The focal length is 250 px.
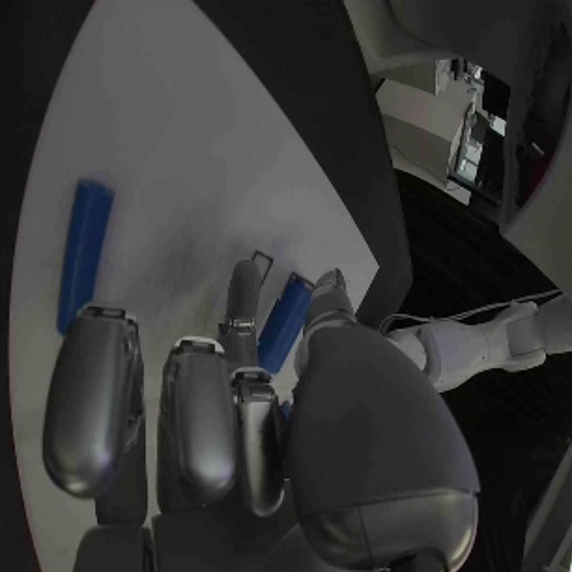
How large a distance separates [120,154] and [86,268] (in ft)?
0.128

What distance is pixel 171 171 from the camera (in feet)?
0.346

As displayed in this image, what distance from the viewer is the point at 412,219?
4.873 ft

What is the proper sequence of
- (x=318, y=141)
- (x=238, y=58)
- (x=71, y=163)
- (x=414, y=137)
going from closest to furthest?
1. (x=71, y=163)
2. (x=238, y=58)
3. (x=318, y=141)
4. (x=414, y=137)

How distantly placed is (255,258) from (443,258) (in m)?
1.534

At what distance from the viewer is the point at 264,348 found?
0.189m

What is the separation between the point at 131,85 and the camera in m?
0.077

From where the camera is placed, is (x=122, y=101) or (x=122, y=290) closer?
(x=122, y=101)

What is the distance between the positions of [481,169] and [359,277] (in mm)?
1622

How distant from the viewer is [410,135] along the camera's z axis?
4.372 ft

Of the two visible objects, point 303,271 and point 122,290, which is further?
point 303,271

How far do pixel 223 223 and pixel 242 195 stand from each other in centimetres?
1.7

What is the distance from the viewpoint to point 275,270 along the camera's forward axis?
19.0 cm

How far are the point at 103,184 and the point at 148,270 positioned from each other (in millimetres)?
41

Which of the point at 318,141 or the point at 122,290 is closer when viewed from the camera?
the point at 122,290

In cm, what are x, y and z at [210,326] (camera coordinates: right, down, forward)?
(-5.0, 2.1, 16.2)

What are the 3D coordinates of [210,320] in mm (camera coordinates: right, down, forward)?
(-50, 17, 160)

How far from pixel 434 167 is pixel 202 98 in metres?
1.675

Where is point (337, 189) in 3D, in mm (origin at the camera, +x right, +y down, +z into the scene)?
(44, -67, 209)

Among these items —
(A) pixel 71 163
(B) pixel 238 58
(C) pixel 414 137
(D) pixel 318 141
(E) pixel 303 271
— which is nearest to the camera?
(A) pixel 71 163

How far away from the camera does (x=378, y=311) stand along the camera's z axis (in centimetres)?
49.0

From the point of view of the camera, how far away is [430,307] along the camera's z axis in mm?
1305

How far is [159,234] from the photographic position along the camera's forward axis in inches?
4.44
